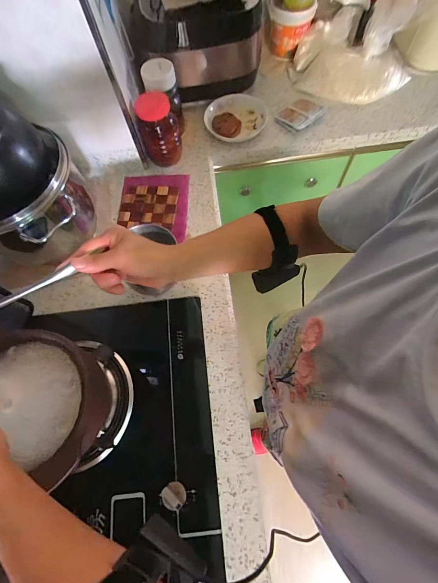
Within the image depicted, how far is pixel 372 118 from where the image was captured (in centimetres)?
80.1

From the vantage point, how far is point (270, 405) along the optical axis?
407mm

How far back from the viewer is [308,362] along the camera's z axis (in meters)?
0.315

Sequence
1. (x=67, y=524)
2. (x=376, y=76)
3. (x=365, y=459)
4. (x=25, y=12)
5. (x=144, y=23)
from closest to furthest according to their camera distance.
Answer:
(x=365, y=459) → (x=67, y=524) → (x=25, y=12) → (x=144, y=23) → (x=376, y=76)

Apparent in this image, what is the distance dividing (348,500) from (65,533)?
225 millimetres

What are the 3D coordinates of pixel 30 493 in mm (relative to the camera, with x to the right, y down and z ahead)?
(-167, 180, 264)

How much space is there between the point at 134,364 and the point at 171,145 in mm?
530

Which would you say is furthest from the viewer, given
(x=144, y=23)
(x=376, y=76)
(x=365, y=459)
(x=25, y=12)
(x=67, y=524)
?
(x=376, y=76)

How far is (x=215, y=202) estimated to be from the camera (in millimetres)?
738

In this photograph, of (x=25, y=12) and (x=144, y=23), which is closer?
(x=25, y=12)

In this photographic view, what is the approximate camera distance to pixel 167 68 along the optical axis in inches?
26.80

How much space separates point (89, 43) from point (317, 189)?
2.336 feet

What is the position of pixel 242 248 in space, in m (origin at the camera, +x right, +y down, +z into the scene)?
(0.030, -0.055, 0.378)

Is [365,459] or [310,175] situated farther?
[310,175]

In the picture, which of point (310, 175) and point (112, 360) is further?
point (310, 175)

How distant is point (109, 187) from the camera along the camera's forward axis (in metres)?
0.773

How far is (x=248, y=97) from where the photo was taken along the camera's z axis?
0.831 m

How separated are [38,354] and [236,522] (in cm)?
42.0

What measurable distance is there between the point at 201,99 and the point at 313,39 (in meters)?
0.367

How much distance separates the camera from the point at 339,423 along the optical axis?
0.840ft

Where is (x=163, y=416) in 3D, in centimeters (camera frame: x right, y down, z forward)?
(-10.8, 24.5, 58.1)

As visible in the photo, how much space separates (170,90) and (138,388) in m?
0.682

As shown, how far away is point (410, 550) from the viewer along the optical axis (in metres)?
0.166
